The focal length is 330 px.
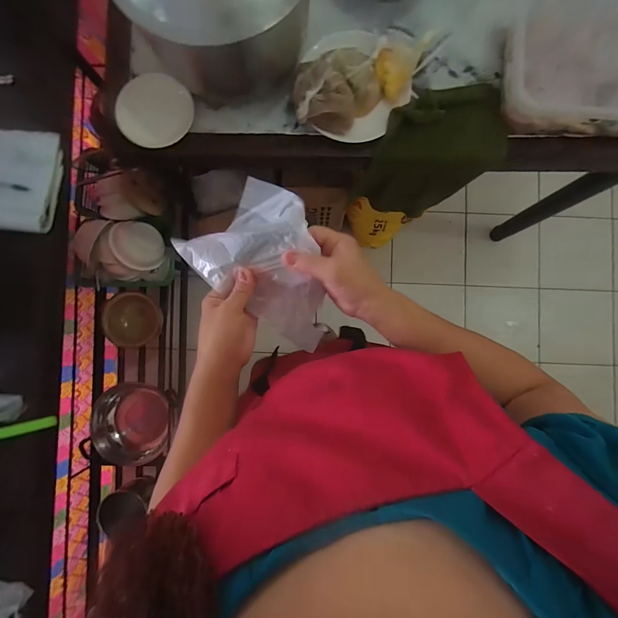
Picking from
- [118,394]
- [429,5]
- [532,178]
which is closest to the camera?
[429,5]

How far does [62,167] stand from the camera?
0.55 metres

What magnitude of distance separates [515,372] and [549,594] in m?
0.23

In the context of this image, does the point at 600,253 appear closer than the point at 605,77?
No

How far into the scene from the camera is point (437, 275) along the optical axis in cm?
135.9

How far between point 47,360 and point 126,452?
2.331 ft

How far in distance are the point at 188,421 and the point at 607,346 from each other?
1.62 metres

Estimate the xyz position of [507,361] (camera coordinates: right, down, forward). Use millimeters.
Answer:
(203, 53, 336)

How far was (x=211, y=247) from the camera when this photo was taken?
388 millimetres

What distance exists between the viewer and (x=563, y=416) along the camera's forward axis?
0.23 m

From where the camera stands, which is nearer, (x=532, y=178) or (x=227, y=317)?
(x=227, y=317)

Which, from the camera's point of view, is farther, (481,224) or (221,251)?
(481,224)

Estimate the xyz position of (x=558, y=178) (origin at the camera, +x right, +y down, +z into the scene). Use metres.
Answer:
(0.921, -0.481, 1.215)

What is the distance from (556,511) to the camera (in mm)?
141

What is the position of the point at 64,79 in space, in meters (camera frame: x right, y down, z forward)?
(-0.432, -0.406, 0.583)

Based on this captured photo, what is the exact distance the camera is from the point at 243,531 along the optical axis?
0.608 ft

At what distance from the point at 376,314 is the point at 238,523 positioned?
242mm

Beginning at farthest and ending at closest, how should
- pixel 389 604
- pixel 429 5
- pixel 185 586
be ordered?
pixel 429 5 → pixel 185 586 → pixel 389 604

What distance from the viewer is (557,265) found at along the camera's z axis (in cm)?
143.8

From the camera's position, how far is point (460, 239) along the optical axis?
52.07 inches

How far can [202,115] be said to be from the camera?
654 millimetres

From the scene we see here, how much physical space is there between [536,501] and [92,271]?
4.103ft

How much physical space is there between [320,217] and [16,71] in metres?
0.76
